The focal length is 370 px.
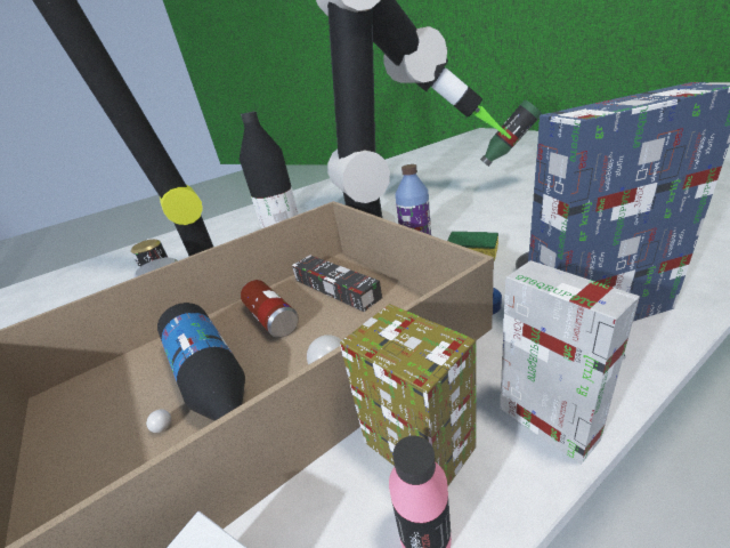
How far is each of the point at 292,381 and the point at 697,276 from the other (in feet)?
2.066

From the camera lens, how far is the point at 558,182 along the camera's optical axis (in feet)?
1.299

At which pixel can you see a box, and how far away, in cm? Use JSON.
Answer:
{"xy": [562, 354], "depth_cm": 31.6}

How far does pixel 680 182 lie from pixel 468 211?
51.7 cm

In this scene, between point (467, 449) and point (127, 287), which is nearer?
point (467, 449)

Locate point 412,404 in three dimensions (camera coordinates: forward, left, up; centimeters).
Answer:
(29.6, -3.8, -10.5)

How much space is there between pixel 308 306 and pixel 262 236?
0.165 m

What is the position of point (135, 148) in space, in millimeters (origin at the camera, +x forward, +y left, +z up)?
(669, 420, 228)

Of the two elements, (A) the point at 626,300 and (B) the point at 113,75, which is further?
(B) the point at 113,75

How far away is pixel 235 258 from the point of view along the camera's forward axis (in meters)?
0.682

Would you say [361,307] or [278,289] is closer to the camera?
[361,307]

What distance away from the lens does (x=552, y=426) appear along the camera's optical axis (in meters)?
0.364

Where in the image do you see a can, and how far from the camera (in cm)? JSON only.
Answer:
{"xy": [269, 308], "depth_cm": 57.7}

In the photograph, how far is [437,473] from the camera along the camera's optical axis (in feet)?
0.885

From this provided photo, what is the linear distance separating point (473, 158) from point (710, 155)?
95.4cm

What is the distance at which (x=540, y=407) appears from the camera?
367 mm

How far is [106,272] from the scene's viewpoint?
94.4cm

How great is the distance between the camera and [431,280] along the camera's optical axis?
59.6cm

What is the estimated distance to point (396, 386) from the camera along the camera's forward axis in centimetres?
30.0

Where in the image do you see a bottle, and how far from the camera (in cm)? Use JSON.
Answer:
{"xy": [513, 129], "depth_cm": 88.6}
